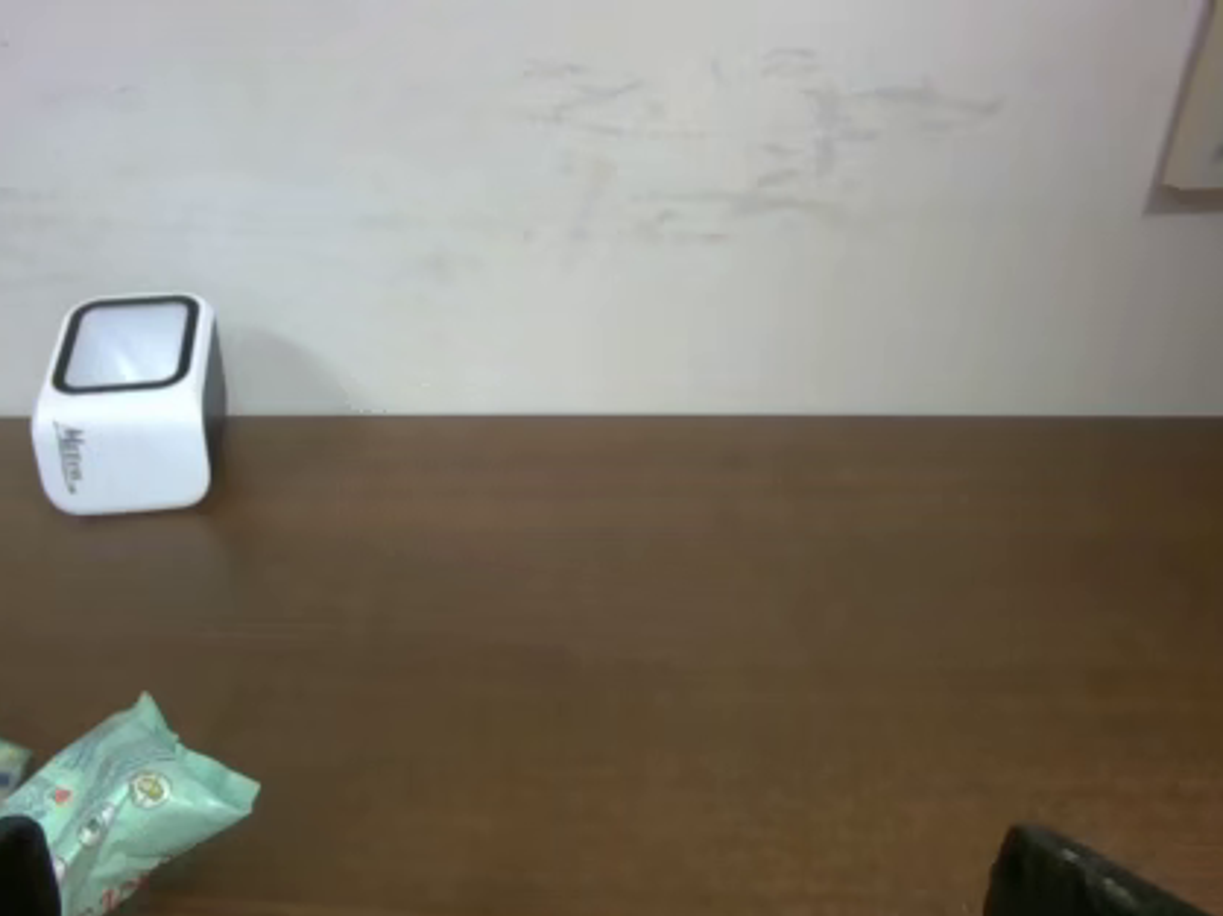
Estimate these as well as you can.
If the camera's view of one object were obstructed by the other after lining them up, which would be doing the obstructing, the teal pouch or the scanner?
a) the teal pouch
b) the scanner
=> a
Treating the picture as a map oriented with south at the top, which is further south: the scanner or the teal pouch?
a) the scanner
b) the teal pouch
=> a
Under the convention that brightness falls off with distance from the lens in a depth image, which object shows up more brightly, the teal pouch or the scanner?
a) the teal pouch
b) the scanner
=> a
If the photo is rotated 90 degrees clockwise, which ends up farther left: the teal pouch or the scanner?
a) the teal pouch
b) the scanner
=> a
